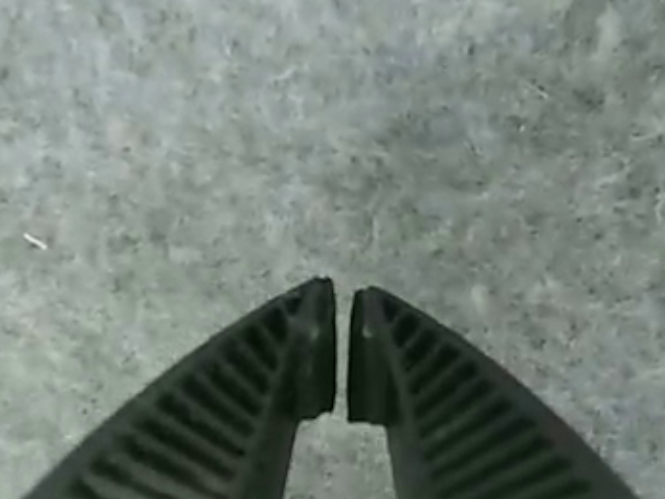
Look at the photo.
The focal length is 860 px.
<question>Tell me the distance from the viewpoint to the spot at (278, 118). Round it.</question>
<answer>Roughly 0.15 meters from the viewpoint.</answer>
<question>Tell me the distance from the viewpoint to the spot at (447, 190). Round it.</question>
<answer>Roughly 0.15 meters from the viewpoint.</answer>
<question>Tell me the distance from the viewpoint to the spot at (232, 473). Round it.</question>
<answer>Roughly 0.09 meters from the viewpoint.</answer>
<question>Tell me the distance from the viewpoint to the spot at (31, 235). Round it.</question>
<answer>Roughly 0.15 meters from the viewpoint.</answer>
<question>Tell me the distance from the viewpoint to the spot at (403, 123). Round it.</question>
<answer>Roughly 0.15 meters from the viewpoint.</answer>
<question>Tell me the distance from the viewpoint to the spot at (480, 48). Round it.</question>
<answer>Roughly 0.14 meters from the viewpoint.</answer>
